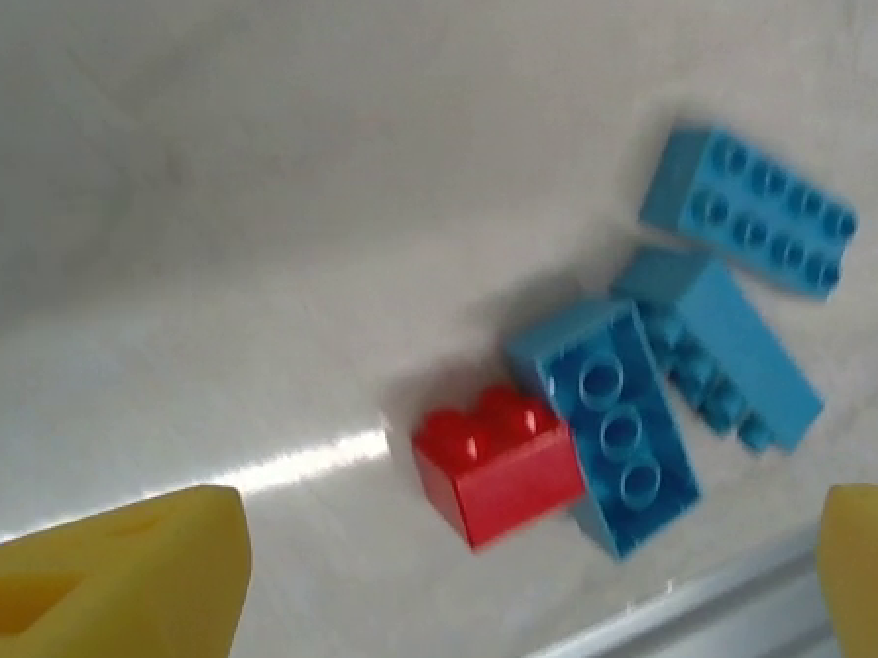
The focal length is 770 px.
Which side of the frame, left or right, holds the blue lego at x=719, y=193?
right
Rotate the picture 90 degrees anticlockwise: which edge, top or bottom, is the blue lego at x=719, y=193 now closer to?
top
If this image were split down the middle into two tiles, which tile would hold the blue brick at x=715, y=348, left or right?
right
